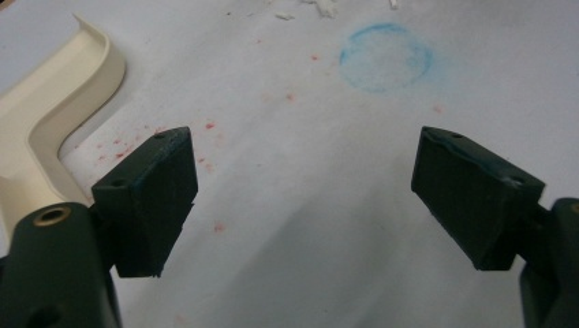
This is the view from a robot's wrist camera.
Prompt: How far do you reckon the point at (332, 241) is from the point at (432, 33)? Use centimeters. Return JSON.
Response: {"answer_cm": 12.0}

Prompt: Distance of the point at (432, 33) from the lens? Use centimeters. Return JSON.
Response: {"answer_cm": 15.4}

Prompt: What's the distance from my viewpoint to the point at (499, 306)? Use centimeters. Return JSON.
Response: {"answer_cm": 9.4}

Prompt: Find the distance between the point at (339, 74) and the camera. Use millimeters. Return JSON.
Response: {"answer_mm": 156}

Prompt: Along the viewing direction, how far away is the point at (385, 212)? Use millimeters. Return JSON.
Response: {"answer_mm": 116}

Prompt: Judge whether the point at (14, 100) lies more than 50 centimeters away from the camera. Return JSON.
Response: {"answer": false}

